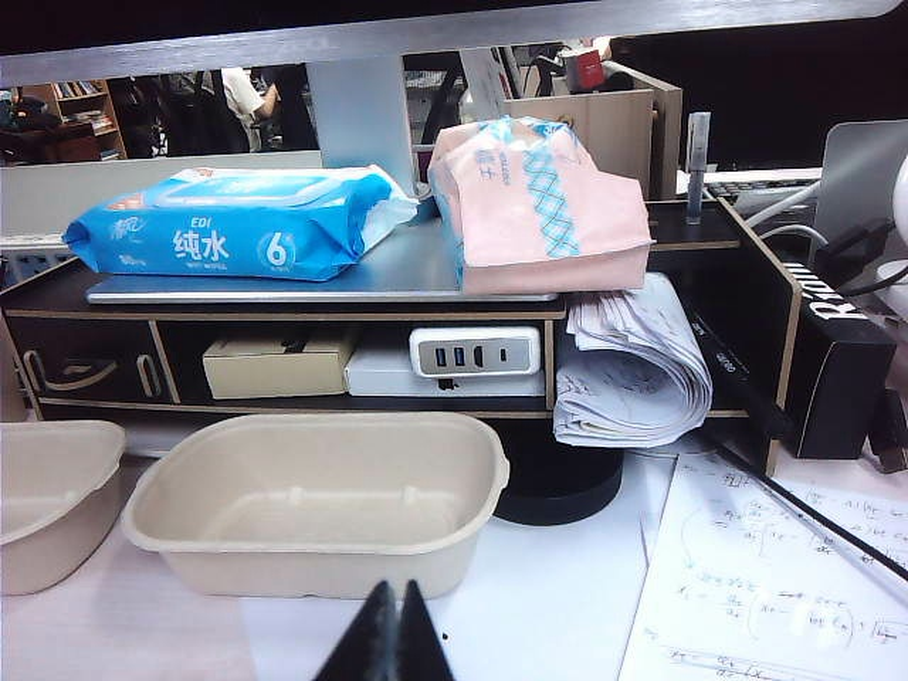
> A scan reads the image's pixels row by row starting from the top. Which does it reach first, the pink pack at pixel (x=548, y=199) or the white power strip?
the pink pack
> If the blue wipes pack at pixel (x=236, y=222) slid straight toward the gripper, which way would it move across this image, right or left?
right
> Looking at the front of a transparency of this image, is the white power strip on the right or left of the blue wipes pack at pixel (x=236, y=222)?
right
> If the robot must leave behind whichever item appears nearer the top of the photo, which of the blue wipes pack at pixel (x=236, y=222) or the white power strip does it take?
the white power strip
